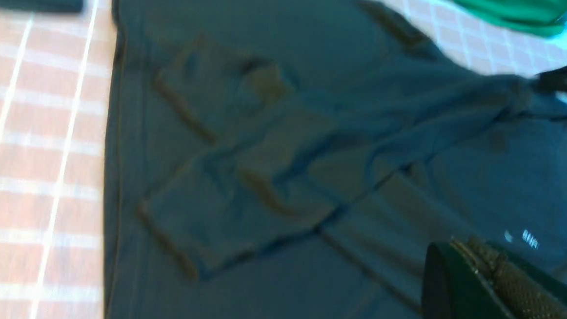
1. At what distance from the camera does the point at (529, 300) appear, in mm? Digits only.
89
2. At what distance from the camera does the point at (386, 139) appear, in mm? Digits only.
495
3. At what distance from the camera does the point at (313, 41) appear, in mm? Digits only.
516
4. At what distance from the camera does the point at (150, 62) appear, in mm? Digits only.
416
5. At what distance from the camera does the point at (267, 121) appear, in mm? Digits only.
441
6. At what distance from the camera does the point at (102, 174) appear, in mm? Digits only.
360
